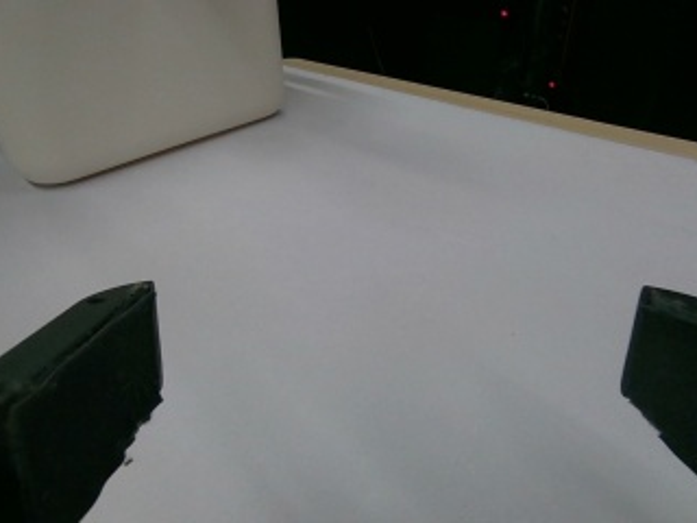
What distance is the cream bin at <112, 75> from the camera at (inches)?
It's about 13.4 inches away.

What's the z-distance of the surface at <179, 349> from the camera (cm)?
21.5 centimetres, roughly.

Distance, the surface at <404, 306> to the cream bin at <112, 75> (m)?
It's about 0.276 metres.

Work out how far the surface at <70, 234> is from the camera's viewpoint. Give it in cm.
Its depth is about 30.6 centimetres.

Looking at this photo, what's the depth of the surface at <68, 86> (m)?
Roughly 0.326 metres from the viewpoint.

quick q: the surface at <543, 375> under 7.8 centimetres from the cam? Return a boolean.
False

